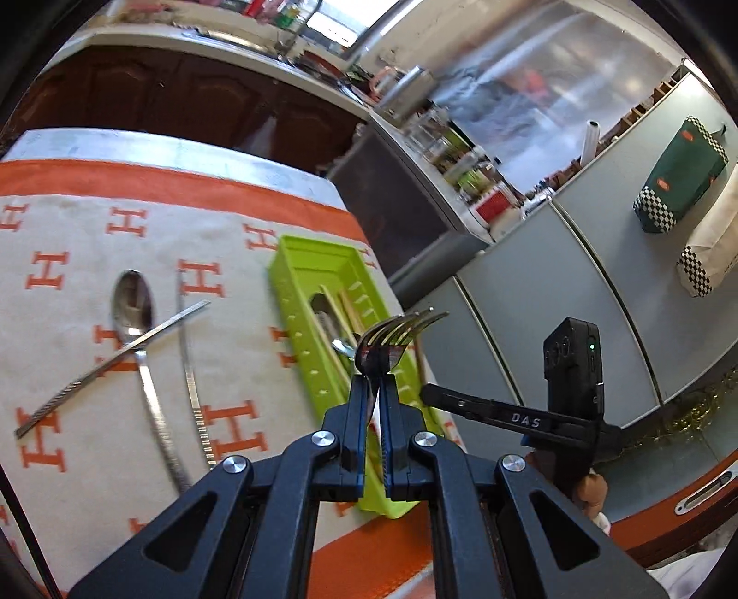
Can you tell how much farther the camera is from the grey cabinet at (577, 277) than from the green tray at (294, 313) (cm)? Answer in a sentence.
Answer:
My estimate is 22.6 cm.
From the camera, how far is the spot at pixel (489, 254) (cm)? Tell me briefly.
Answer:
Close to 66.3 cm.
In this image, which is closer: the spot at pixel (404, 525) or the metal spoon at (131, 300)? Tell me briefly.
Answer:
Should be the metal spoon at (131, 300).
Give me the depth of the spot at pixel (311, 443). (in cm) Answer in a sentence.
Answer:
I'd estimate 7.7 cm.
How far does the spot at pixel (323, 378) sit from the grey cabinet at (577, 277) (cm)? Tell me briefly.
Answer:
~58.4 cm
